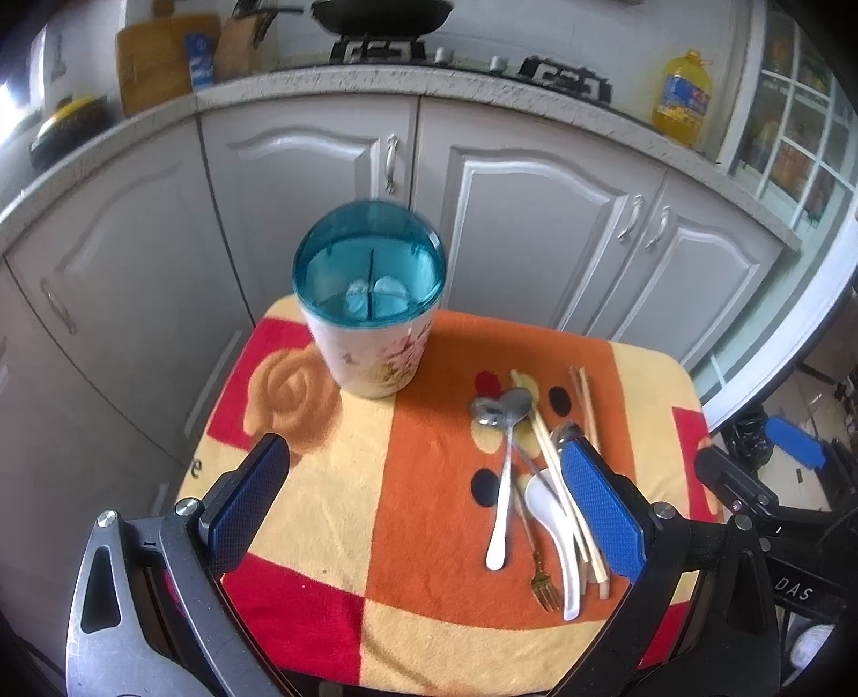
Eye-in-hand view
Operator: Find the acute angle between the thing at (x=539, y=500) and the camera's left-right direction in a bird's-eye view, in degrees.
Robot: approx. 76°
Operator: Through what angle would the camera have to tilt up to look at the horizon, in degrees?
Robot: approx. 50°
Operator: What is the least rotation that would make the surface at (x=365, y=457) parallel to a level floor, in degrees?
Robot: approx. 0°
